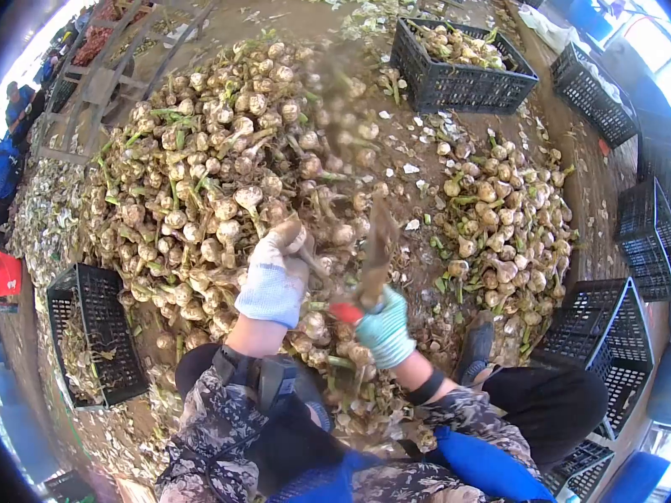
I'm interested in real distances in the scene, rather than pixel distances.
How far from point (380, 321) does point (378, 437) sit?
45.4 cm

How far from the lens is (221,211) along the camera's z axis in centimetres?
51.3

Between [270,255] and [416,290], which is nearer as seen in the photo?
[270,255]

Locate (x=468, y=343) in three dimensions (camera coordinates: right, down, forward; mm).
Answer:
(335, 235, 562)

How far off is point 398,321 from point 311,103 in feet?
2.02

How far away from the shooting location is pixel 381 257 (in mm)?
640

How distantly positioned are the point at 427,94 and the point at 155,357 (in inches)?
45.35

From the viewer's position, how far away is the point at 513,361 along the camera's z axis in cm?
58.5

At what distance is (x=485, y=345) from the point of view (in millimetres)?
551

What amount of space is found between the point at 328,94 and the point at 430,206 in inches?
17.61

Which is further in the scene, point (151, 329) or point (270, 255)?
point (151, 329)

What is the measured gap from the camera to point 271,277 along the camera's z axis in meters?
0.27

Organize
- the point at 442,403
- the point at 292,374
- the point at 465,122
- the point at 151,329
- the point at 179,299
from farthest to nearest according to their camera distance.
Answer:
the point at 465,122 > the point at 151,329 > the point at 179,299 > the point at 442,403 > the point at 292,374

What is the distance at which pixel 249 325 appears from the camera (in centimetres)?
25.8

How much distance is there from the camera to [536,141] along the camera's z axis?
2.381ft

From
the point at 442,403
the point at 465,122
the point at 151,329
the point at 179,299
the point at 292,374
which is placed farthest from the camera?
the point at 465,122

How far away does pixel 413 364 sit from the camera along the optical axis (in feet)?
0.96

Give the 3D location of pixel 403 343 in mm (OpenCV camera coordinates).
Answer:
(83, 114, 297)

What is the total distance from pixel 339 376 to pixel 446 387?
1.048 ft

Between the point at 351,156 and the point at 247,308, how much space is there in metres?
0.54

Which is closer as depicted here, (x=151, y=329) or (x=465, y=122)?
(x=151, y=329)

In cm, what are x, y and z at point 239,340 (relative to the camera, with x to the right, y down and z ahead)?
(-10.4, 9.4, 25.1)

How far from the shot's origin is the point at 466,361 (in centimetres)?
54.7
